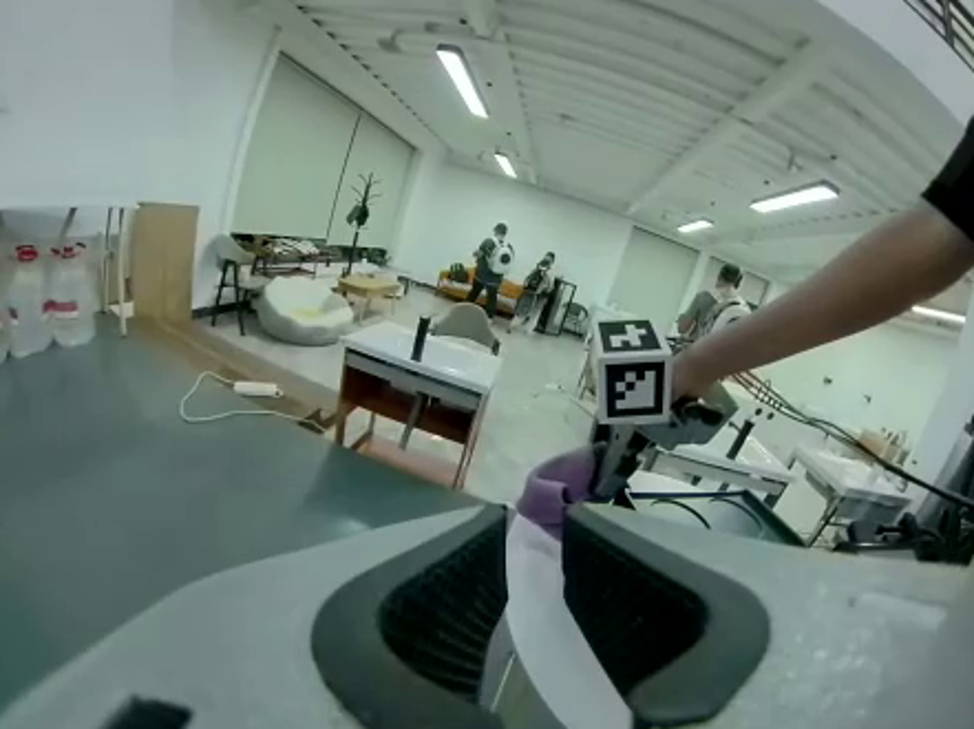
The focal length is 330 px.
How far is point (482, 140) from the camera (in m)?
4.77
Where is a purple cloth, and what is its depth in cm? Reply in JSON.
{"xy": [559, 482], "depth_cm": 34.2}
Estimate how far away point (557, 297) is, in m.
5.29
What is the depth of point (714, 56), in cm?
160.5
